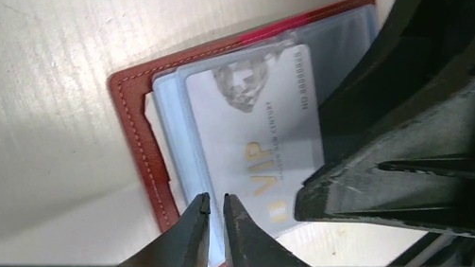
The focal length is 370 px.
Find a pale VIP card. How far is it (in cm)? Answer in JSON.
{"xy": [253, 105], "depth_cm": 16.8}
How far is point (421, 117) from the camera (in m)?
0.130
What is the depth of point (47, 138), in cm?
13.1
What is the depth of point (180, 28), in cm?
15.1
